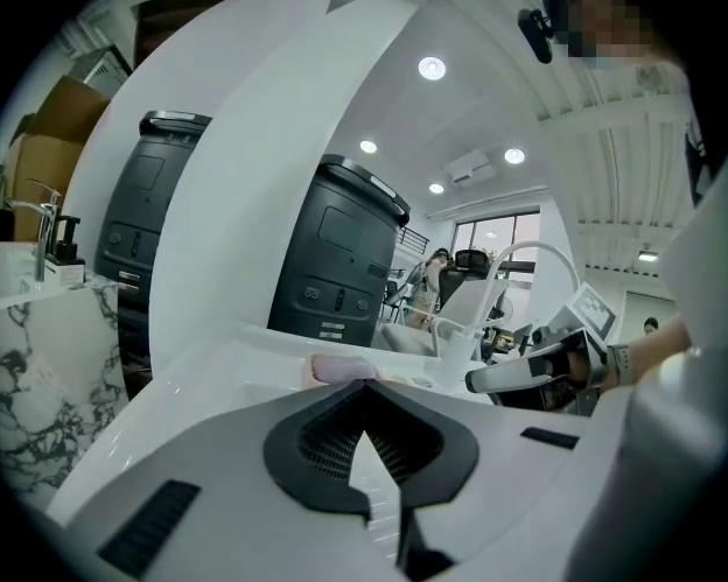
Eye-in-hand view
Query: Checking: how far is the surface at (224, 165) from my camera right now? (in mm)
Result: 203
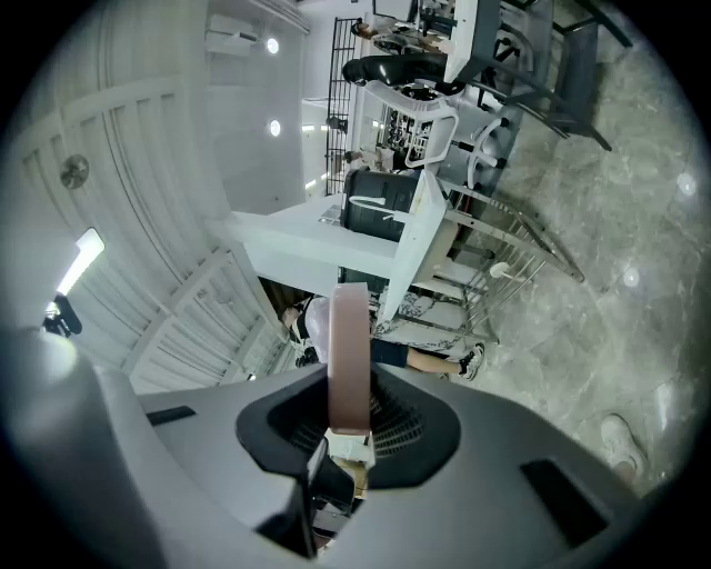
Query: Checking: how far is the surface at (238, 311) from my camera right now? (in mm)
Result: 2579
